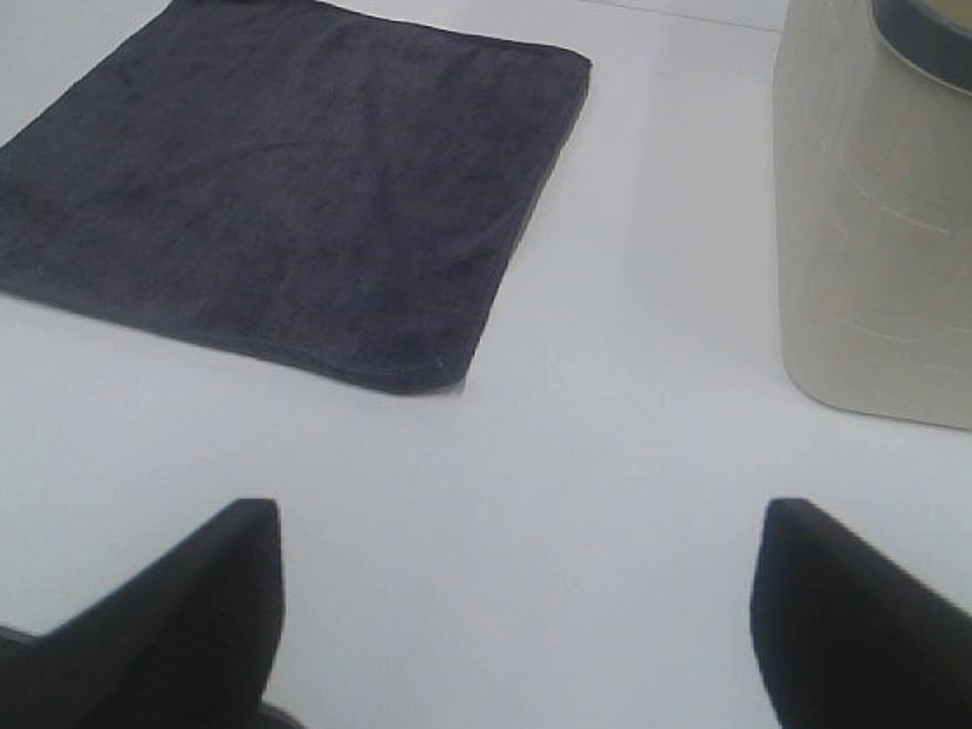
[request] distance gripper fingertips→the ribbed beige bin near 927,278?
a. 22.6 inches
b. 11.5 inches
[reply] b.
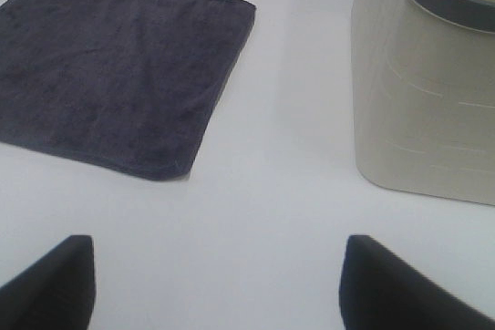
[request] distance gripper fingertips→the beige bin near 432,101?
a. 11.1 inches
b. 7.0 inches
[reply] a.
